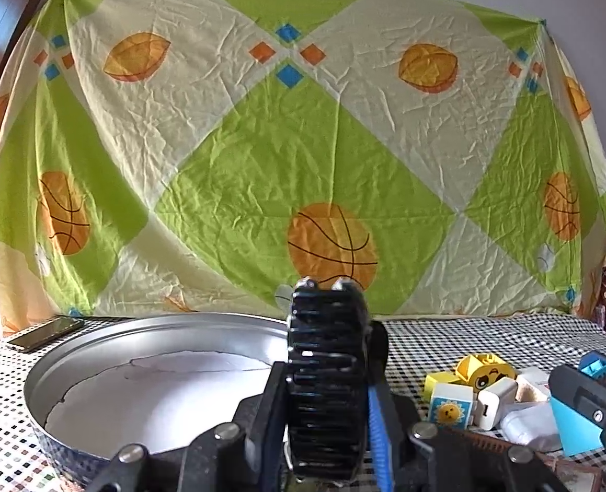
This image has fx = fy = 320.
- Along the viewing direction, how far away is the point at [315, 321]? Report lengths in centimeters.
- 10.4 cm.
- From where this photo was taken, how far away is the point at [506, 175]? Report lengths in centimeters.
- 54.8 cm.
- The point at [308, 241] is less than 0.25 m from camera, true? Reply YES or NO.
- NO.
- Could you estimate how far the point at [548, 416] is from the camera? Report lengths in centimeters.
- 18.6 cm.
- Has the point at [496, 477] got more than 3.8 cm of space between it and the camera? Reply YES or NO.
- YES.
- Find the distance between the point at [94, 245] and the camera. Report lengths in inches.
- 19.8 in.
